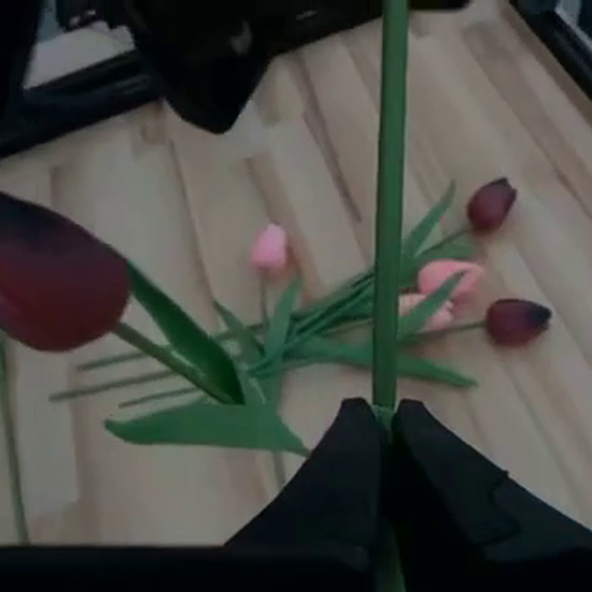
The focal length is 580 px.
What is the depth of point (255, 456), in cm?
43.2
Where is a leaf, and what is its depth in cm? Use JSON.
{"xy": [214, 422], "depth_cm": 20.0}
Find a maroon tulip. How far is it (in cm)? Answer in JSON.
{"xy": [517, 316], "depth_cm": 42.2}
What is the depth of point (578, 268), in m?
0.457
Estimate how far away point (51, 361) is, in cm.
50.2
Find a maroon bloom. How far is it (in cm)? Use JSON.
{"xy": [494, 198], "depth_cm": 46.8}
